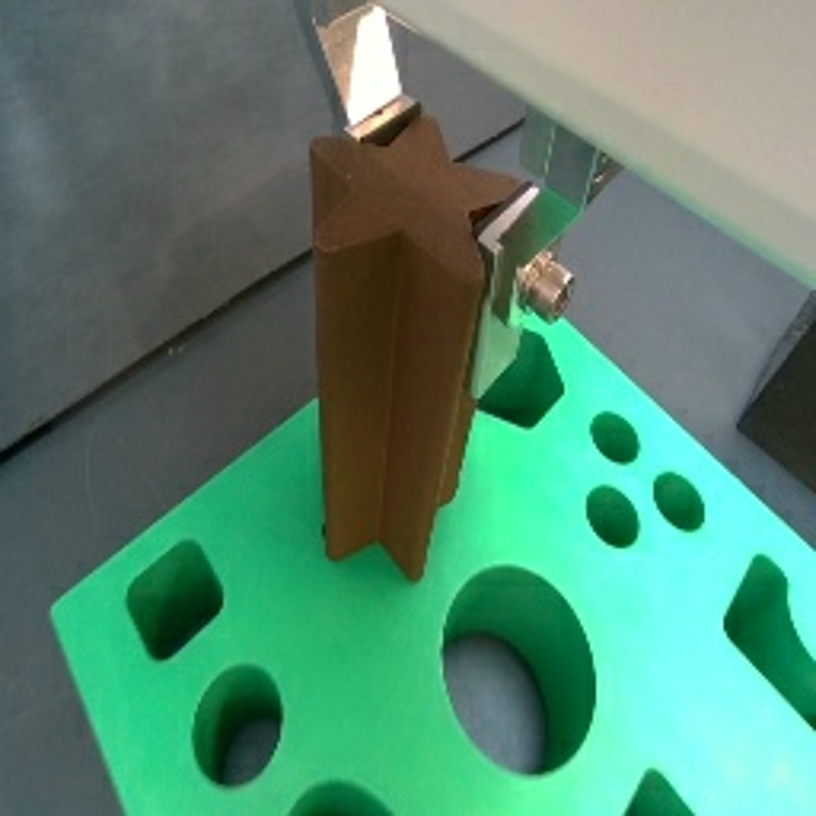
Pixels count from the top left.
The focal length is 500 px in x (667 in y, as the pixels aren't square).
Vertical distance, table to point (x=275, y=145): 48 mm.
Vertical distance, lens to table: 214 mm.
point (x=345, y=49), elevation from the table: 162 mm.
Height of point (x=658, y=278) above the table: 0 mm.
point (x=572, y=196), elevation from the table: 162 mm.
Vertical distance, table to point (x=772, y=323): 0 mm.
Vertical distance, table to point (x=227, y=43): 86 mm.
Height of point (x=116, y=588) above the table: 48 mm.
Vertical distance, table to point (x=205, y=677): 48 mm.
